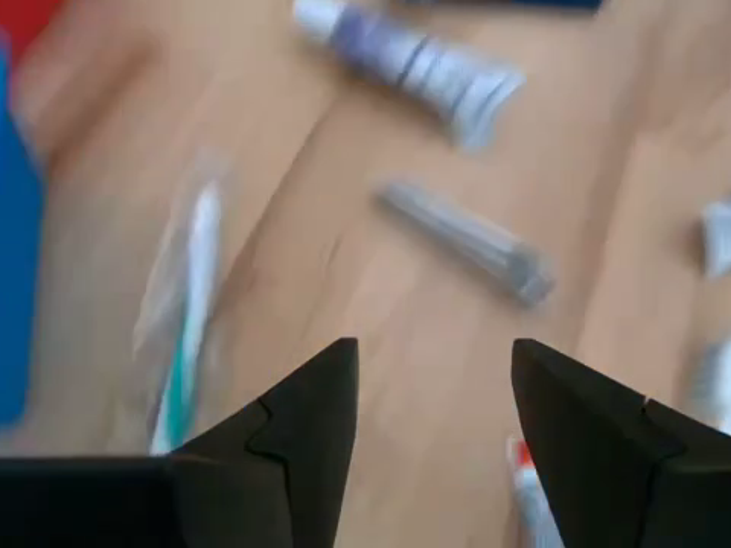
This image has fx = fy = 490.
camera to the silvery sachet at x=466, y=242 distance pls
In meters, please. 0.193
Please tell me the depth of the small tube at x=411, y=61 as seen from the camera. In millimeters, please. 200
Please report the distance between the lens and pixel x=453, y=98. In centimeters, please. 20.3
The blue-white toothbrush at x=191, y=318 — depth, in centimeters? 17.1
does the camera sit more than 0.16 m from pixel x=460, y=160 Yes.
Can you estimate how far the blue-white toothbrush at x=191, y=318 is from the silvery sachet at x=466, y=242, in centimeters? 10.5
